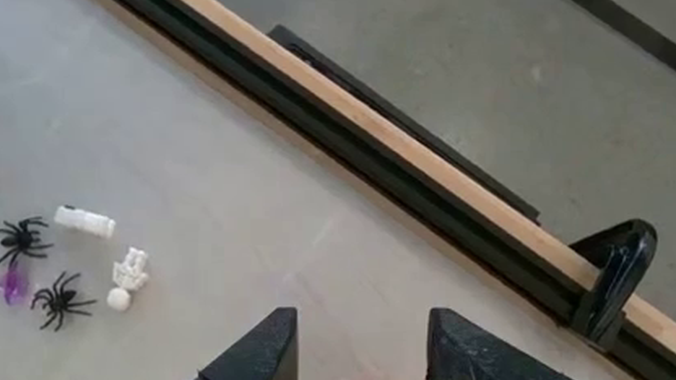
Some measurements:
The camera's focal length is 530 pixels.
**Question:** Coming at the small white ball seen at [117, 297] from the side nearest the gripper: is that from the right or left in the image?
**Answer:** right

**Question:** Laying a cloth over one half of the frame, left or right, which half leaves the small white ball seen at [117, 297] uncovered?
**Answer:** right

